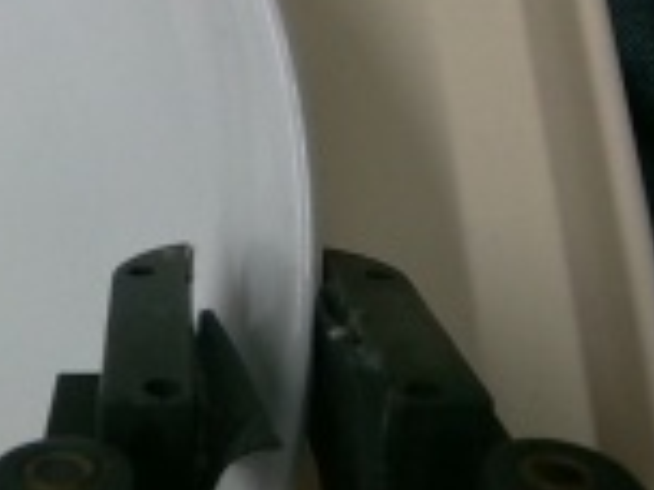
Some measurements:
Query: Need depth of pixel (x=144, y=281) from the camera. [millimetres]
Result: 91 mm
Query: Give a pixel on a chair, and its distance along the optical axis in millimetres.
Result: I can't see the chair here.
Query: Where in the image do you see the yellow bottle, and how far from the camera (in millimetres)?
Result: This photo doesn't show any yellow bottle.
Query: How far does the tray at pixel (x=423, y=70) lie from the point of view of this shot, in millimetres?
Result: 134 mm
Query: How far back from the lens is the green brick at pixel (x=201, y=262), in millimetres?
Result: No green brick in view, so I can't say.
